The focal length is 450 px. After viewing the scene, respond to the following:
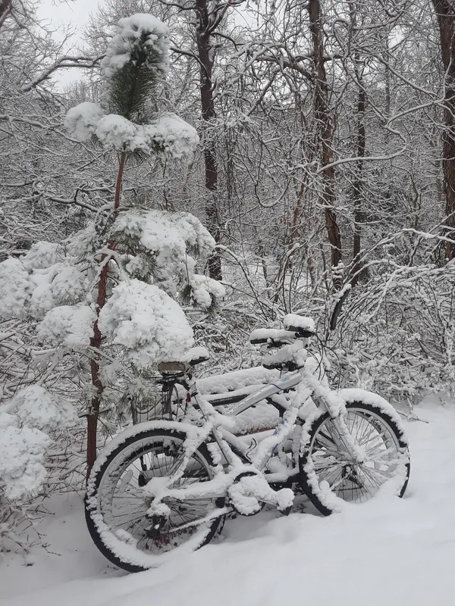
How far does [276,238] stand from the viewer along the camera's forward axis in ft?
25.7

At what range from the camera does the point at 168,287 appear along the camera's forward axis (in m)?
2.56

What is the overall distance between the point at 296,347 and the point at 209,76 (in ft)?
29.9

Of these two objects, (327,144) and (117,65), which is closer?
(117,65)

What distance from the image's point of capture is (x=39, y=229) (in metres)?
5.13

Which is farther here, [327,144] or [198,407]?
[327,144]

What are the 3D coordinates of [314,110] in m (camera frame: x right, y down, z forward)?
(1.21, -2.68, 6.20)

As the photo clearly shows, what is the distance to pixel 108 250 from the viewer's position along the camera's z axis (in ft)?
7.84

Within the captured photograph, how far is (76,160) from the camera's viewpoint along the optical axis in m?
6.81

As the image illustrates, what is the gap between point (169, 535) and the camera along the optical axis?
2.42 m

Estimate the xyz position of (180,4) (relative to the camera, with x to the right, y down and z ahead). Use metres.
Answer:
(-1.12, -7.21, 10.75)

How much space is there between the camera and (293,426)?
265 centimetres

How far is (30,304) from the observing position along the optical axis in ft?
7.23

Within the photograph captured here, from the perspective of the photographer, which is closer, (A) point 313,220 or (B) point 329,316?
(B) point 329,316

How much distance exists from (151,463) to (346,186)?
7.60 m

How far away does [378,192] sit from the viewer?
1023cm

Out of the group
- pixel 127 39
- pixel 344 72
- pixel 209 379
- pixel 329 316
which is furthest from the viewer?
pixel 344 72

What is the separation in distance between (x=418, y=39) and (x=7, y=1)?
19.4ft

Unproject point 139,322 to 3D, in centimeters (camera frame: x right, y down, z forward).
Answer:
(-38, 8, 191)

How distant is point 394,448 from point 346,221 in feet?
24.1

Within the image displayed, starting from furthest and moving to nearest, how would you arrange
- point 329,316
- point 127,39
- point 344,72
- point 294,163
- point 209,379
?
point 344,72
point 294,163
point 329,316
point 209,379
point 127,39

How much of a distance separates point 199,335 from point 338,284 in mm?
1872

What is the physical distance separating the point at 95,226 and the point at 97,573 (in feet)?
6.13
